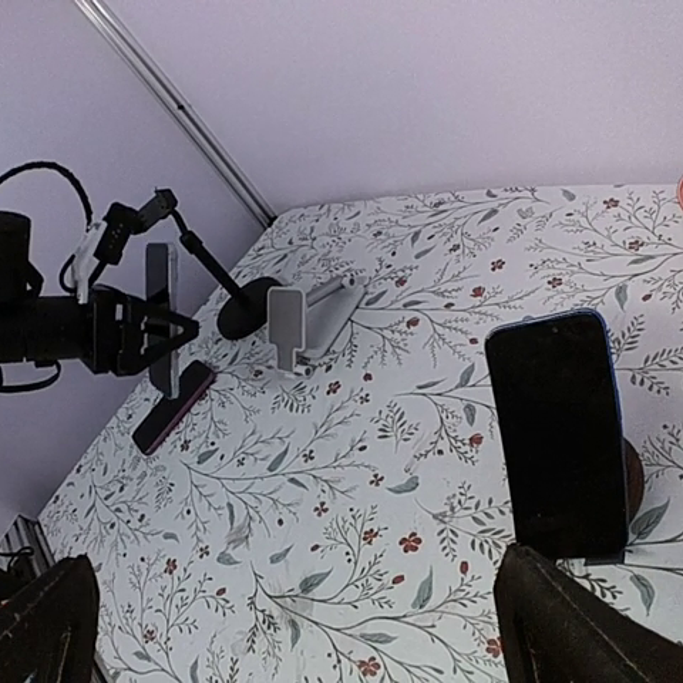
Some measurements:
<question>After spinning the image half a turn, is the black phone @ <160, 252> on the left-hand side?</question>
<answer>No</answer>
<question>In a horizontally flipped print of this photo, which half, right or left, should you tell a friend to check for the black phone @ <160, 252>?</question>
<answer>Right</answer>
